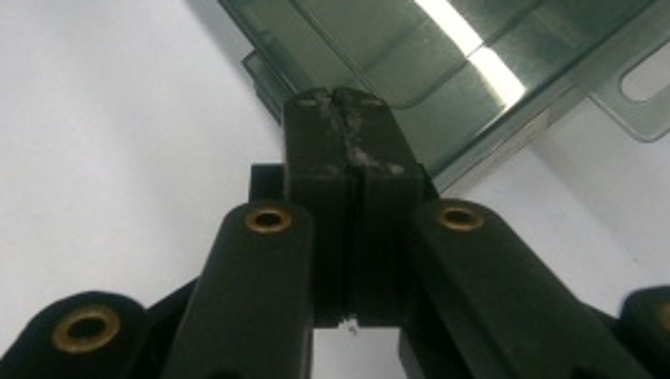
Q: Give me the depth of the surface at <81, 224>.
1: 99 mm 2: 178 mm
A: 2
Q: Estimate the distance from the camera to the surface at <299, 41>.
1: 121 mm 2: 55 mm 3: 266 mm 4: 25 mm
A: 1
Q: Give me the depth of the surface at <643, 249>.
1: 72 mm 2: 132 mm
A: 2
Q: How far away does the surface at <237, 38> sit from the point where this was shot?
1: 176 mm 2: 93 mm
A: 1
